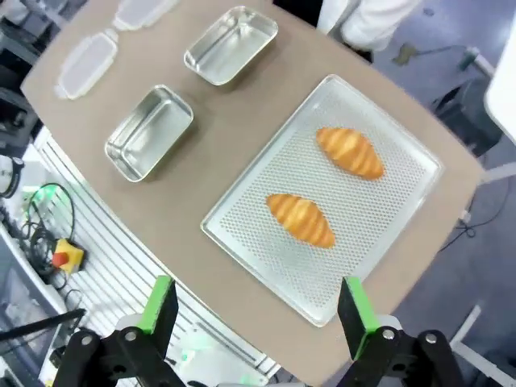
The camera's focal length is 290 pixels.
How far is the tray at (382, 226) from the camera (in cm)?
56.5
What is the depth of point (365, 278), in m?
0.519
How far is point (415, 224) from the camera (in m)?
0.518
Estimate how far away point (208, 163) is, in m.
0.575
